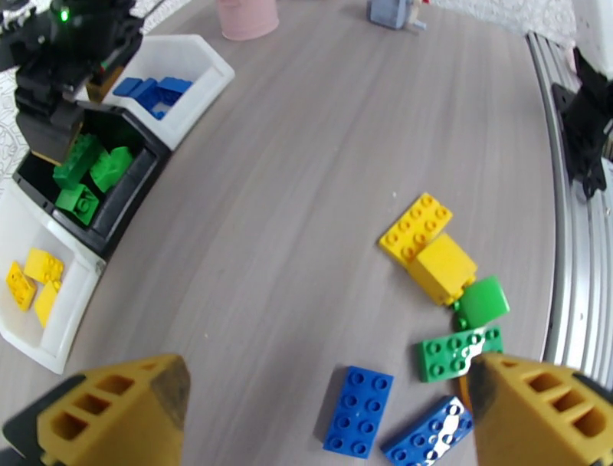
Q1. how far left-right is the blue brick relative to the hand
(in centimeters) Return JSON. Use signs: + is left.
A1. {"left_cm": -2.3}

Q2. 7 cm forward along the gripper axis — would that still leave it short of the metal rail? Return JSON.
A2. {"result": true}

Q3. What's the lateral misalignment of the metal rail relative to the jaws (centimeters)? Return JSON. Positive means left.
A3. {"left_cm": -25.8}

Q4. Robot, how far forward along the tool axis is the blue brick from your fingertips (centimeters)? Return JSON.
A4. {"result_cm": 4.7}

